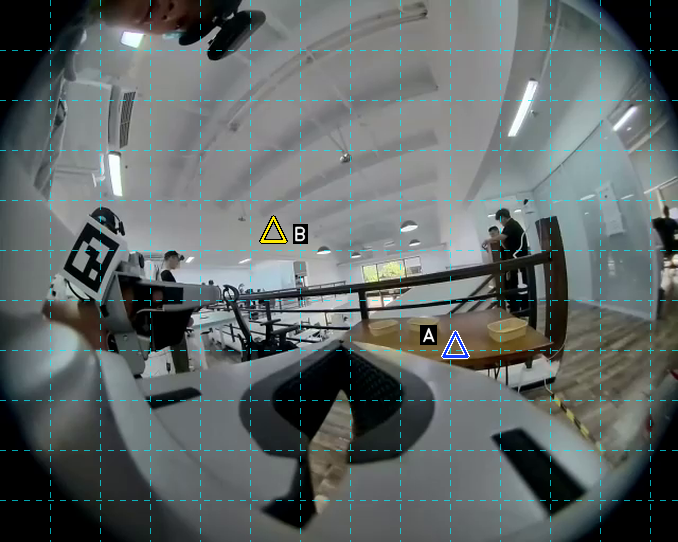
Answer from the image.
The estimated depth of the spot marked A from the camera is 0.55m.
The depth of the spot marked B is 5.86m.
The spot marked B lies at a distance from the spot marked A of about 6.41m.
